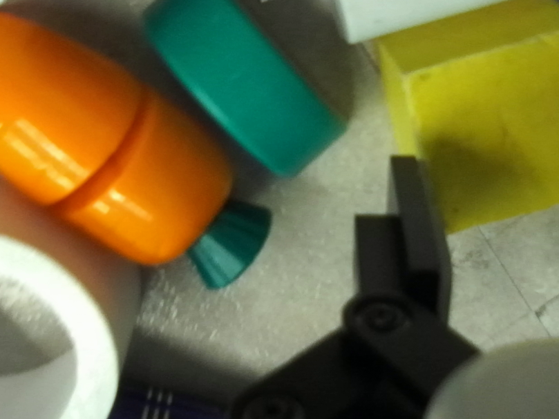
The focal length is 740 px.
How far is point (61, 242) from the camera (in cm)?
14.8
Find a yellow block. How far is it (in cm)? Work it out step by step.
Position in the image: (486, 70)
Endpoints: (472, 11), (524, 213)
Span in pixels = sqrt((524 - 472)**2 + (213 - 11)**2) = 209 px
Real span ~ 4.6 cm
Depth = focal length * real span / span in pixels = 740 * 4.6 / 209 = 16.3 cm
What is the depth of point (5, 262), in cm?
14.1
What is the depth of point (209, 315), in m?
0.19
